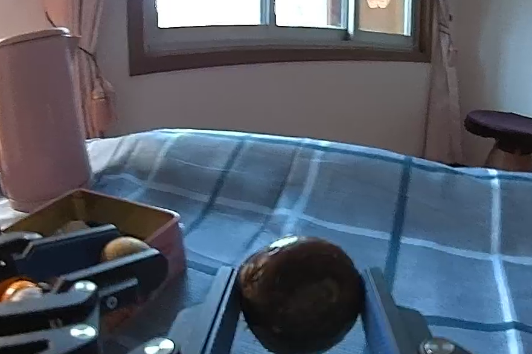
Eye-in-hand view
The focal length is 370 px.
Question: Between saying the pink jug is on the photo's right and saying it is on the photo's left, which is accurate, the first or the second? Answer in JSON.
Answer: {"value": "the second"}

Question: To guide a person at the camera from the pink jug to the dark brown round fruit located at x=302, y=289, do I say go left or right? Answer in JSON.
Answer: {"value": "right"}

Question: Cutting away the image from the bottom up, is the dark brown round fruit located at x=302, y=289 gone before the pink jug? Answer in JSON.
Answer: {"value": "yes"}

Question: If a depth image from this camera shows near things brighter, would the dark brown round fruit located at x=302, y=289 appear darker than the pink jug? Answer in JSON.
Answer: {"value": "no"}

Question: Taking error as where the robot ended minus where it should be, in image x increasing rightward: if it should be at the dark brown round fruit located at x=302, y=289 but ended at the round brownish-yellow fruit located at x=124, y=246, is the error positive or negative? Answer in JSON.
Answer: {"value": "negative"}

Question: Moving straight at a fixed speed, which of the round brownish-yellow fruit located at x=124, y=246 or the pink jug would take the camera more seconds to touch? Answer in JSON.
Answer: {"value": "the pink jug"}

